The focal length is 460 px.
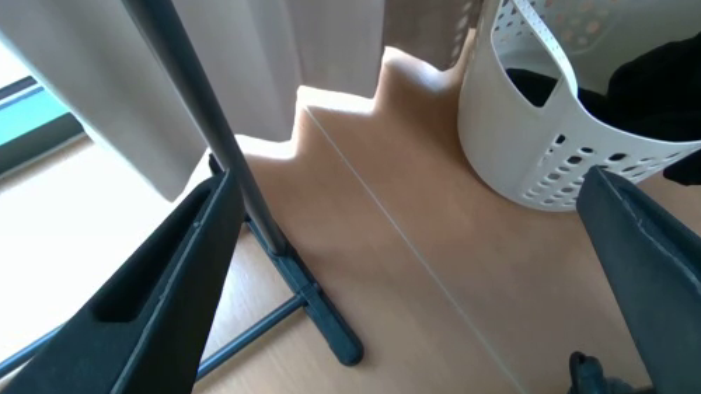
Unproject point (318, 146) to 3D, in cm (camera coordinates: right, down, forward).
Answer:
(-5.6, -9.0, 82.6)

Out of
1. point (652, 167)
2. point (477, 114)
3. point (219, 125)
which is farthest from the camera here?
point (477, 114)

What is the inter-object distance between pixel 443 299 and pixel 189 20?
52.3 centimetres

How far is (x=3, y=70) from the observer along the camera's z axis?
2.746 feet

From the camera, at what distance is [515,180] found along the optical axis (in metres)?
0.682

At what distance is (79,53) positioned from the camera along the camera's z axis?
45.8 centimetres

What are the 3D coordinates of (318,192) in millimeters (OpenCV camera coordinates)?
(-53, -8, 790)

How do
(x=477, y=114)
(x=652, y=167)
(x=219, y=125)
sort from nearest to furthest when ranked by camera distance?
(x=219, y=125)
(x=652, y=167)
(x=477, y=114)

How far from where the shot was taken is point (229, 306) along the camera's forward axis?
71.5 centimetres

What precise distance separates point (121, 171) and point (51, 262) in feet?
0.576

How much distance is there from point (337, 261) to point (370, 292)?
0.073 m

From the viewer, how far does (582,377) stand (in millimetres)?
478

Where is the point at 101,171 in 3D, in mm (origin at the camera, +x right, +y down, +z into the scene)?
(-419, -43, 801)

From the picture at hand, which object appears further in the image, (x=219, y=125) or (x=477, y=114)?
(x=477, y=114)

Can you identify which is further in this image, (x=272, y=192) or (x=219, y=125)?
(x=272, y=192)

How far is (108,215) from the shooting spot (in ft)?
2.522

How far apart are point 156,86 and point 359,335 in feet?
1.467

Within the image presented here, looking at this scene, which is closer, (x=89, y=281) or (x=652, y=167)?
(x=652, y=167)

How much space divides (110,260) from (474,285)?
1.891 feet

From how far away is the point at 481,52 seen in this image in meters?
0.569

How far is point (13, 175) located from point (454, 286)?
75.1 cm

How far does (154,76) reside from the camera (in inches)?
23.23

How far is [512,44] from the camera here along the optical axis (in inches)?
32.05
